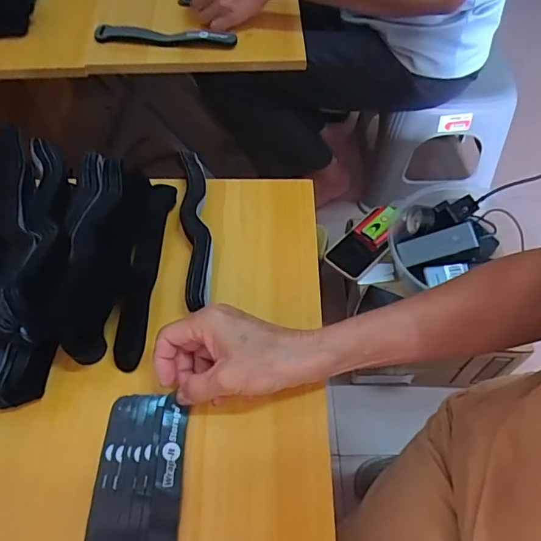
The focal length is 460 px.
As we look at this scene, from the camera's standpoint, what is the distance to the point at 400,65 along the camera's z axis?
75.4 cm

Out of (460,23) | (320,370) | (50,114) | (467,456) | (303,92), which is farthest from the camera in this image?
(50,114)

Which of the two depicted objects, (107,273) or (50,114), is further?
(50,114)

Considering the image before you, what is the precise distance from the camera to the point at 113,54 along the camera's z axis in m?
0.63

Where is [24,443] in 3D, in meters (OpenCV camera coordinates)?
(-0.190, 0.133, 0.354)

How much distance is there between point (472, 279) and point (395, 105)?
58.6 cm

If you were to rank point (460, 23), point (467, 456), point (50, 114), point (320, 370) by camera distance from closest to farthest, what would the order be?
1. point (320, 370)
2. point (467, 456)
3. point (460, 23)
4. point (50, 114)

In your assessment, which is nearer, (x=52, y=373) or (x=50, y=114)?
(x=52, y=373)

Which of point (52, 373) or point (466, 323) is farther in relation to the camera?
point (52, 373)

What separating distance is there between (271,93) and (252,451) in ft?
2.06

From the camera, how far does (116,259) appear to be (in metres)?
0.41

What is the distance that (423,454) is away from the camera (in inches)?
16.33

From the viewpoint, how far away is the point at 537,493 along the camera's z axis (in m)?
0.27

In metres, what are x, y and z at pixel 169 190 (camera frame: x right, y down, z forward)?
(-0.104, -0.082, 0.476)

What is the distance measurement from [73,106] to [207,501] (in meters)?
1.26

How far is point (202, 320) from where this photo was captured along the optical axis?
1.096ft

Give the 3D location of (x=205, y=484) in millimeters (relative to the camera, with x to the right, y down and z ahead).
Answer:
(-48, 158, 339)

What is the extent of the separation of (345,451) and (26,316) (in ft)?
2.12

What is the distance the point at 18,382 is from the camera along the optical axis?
345 millimetres

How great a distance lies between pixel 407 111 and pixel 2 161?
0.72 m

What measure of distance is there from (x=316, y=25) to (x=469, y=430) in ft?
2.30

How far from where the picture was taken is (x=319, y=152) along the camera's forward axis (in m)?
1.02

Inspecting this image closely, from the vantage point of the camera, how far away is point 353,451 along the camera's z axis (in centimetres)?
81.3
